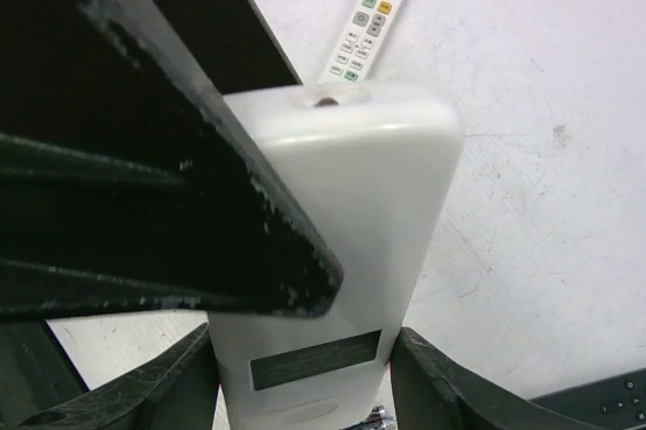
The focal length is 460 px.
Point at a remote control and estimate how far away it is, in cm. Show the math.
Location: (351, 61)
Opposite edges: (343, 32), (379, 51)
Apparent span = sqrt((379 - 343)^2 + (51 - 32)^2) = 41 px
True span ≈ 3.4 cm
Depth = focal length * true span / apparent span = 460 * 3.4 / 41 = 38.1 cm
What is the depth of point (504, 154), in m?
0.385
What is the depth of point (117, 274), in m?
0.072
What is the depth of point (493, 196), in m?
0.380
